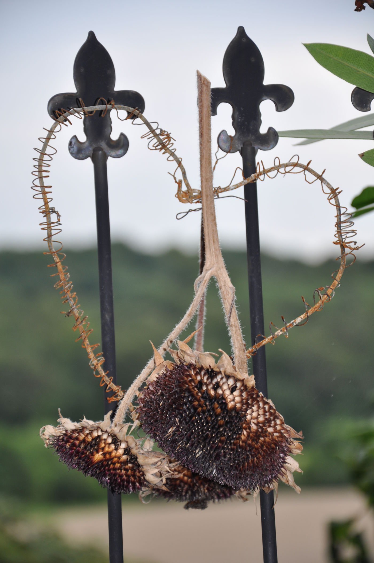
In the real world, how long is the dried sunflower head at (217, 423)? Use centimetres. 12.6 cm.
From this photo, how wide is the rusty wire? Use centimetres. 26.1 cm.
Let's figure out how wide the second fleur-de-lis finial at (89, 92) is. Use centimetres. 7.9 cm.
